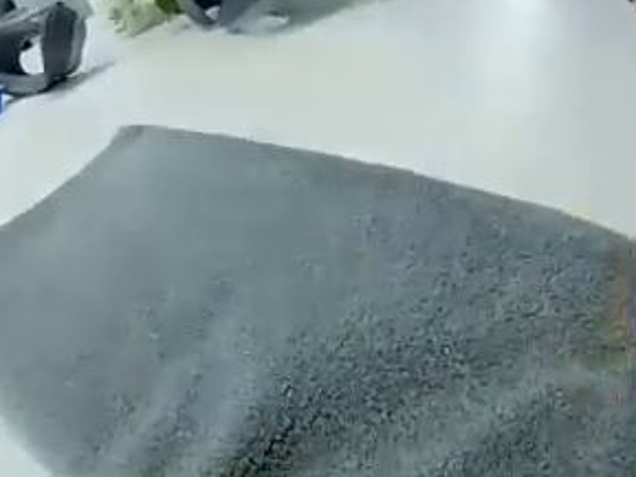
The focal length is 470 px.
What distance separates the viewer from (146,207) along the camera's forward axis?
217mm

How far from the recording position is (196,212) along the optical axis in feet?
0.684

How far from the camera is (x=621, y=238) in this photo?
0.170 m

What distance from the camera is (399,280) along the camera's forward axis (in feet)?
0.538

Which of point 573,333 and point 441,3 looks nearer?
point 573,333

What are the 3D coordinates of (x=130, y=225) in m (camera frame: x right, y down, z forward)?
(-0.087, -0.008, 0.207)

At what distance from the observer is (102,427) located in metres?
0.131

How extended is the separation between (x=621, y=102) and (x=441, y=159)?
20.9 cm

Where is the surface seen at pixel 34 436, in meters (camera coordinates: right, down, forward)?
(-0.102, 0.068, 0.133)

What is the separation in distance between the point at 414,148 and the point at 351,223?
0.306 ft

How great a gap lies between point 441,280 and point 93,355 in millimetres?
129

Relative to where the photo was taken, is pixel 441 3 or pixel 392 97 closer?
pixel 392 97

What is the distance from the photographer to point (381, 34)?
17.44 inches

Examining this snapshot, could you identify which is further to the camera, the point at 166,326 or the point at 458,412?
the point at 166,326

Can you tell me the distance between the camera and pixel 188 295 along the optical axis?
0.170 metres

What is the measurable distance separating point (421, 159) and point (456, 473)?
17.6 cm

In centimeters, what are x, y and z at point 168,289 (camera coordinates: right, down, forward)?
(-5.8, 1.9, 17.4)

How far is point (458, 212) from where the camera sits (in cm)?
18.7

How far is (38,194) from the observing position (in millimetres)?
282

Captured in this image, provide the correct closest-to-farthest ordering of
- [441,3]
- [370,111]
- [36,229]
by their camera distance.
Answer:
[36,229] < [370,111] < [441,3]

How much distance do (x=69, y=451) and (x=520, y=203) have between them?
0.656 feet

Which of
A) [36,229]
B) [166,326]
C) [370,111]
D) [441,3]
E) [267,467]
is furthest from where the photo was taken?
[441,3]

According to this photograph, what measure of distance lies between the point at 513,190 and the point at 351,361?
13.8cm
